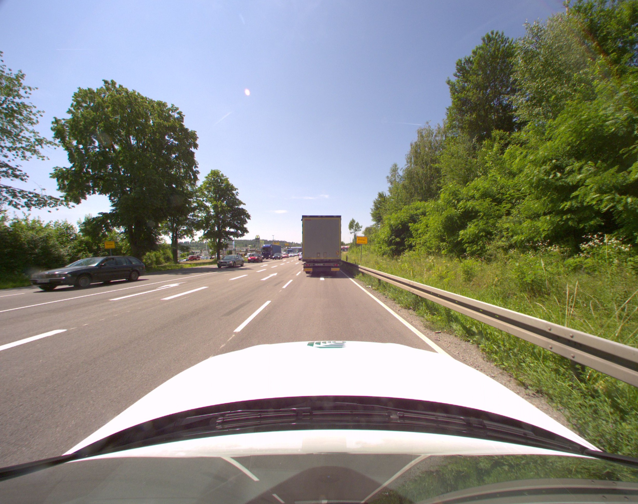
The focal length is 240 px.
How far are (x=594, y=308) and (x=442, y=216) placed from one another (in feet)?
27.1

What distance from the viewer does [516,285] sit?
248 inches

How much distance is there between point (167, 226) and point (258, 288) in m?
37.5

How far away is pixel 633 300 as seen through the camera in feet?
14.3

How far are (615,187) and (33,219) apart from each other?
36.6 metres

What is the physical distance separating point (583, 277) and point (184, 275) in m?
19.8

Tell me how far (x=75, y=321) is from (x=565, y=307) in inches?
432

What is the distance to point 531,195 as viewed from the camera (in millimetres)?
9357

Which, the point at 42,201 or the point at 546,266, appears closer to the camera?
the point at 546,266

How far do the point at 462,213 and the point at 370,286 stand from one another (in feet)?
21.7

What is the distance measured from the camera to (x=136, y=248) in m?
25.3

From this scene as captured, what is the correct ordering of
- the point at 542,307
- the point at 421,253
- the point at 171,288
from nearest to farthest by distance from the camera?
the point at 542,307 < the point at 171,288 < the point at 421,253

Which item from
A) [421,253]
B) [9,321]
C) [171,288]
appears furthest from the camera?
[421,253]

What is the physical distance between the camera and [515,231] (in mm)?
8459

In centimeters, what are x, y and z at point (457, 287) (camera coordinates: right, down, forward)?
(475, 130, 844)

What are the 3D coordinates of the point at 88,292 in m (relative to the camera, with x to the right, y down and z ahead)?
(-9.56, 1.68, 9.72)

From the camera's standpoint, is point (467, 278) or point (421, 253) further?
point (421, 253)

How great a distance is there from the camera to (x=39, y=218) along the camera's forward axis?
21473mm

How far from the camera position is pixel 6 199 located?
15291mm

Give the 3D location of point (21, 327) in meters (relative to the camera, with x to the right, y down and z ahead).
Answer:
(-6.34, 1.59, 5.01)

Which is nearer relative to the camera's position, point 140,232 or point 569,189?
point 569,189

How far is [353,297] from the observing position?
8.29m

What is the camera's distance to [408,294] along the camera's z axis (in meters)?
6.60
